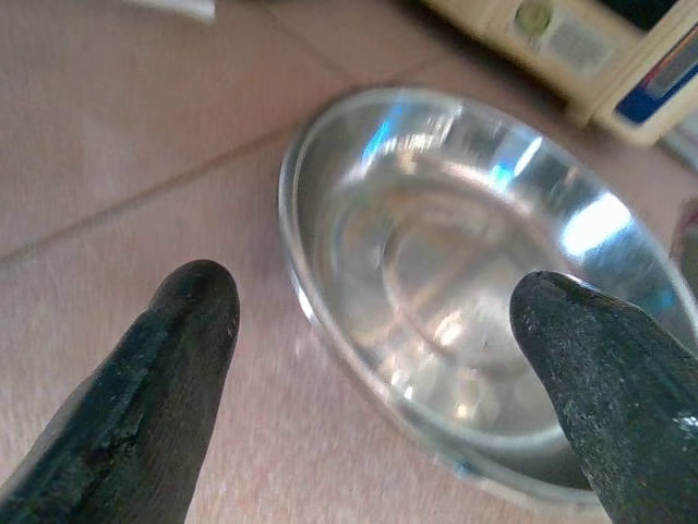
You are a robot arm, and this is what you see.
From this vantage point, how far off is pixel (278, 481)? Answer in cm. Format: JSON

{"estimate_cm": 11.7}

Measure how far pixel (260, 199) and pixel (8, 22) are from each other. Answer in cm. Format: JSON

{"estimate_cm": 12.3}

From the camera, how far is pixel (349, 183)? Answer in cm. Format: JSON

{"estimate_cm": 18.5}

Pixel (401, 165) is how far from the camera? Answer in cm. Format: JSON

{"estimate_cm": 20.3}

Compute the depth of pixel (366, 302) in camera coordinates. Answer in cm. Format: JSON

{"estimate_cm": 15.8}

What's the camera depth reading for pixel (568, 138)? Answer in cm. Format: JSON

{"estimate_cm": 28.5}

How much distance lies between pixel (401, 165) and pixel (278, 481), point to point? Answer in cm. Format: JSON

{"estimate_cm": 14.1}

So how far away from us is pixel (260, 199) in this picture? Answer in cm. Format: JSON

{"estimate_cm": 16.7}

